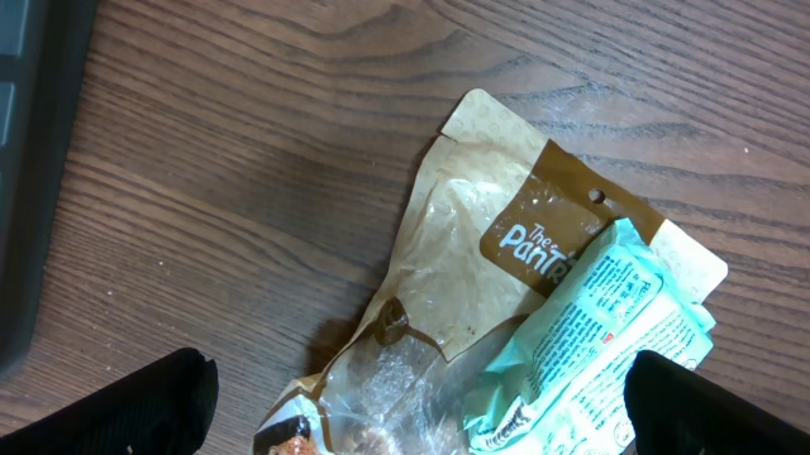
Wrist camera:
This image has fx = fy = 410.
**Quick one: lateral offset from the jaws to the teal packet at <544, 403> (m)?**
right by 0.06

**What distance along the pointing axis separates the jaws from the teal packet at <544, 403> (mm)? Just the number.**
51

